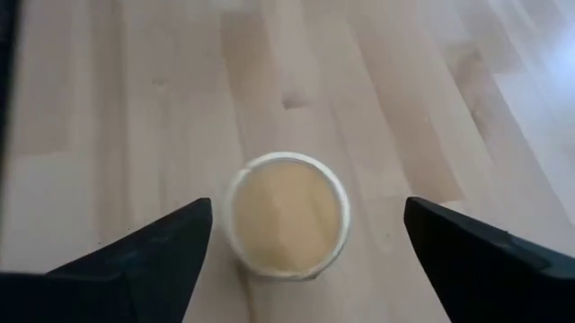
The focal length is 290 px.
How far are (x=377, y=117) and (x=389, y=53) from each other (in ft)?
0.271

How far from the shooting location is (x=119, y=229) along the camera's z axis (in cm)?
23.5

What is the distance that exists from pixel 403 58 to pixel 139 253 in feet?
1.064

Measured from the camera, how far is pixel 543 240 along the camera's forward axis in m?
0.251

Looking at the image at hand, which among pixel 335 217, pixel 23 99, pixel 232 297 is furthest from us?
pixel 23 99

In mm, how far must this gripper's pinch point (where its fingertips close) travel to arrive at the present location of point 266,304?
145

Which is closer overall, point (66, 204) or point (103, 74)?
point (66, 204)

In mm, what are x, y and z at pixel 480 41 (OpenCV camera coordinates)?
(220, -139, 330)

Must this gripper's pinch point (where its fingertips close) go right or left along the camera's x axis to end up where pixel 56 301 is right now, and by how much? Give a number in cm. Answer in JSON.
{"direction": "left", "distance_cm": 4.5}

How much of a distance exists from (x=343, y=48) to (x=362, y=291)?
0.788 feet

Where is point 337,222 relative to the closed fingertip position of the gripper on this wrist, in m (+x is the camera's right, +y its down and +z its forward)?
(0.013, 0.009, 0.026)

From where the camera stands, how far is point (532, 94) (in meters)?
0.307

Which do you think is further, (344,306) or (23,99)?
(23,99)

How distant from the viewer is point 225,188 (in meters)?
0.251

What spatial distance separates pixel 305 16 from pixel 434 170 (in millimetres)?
215

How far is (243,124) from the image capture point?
0.901 feet

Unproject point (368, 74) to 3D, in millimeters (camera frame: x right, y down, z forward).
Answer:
(85, -93, 304)

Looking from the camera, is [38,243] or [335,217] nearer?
[335,217]

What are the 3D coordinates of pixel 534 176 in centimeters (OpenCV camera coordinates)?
(23.2, 1.2, 27.3)

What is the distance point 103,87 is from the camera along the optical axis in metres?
0.280

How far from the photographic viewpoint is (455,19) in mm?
340

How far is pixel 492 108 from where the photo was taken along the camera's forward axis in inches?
11.74

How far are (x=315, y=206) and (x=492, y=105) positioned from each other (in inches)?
10.53

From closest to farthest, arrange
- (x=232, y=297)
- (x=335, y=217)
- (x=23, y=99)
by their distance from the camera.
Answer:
(x=335, y=217) < (x=232, y=297) < (x=23, y=99)

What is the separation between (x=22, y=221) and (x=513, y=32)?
525mm

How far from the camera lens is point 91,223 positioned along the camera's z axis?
235 millimetres

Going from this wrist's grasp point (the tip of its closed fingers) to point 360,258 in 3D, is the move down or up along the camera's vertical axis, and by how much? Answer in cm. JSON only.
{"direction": "down", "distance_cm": 5.9}
